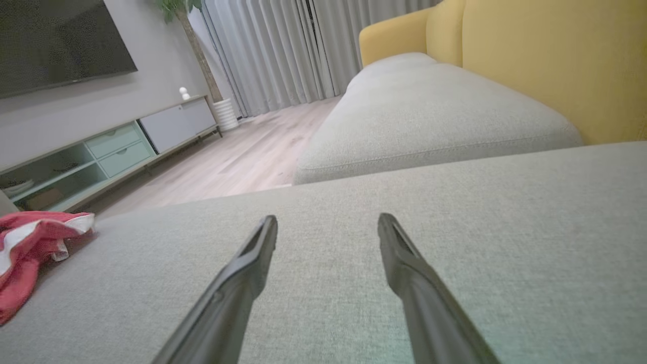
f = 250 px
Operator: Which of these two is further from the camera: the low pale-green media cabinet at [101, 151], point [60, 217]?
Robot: the low pale-green media cabinet at [101, 151]
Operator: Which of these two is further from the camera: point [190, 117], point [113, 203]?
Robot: point [190, 117]
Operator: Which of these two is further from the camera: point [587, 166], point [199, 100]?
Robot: point [199, 100]
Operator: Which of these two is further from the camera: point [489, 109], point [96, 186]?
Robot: point [96, 186]
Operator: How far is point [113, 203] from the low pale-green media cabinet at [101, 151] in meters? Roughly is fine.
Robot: approx. 0.4 m
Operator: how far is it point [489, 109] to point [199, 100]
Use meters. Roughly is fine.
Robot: approx. 2.8 m
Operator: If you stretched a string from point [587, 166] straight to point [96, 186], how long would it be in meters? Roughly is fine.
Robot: approx. 2.4 m
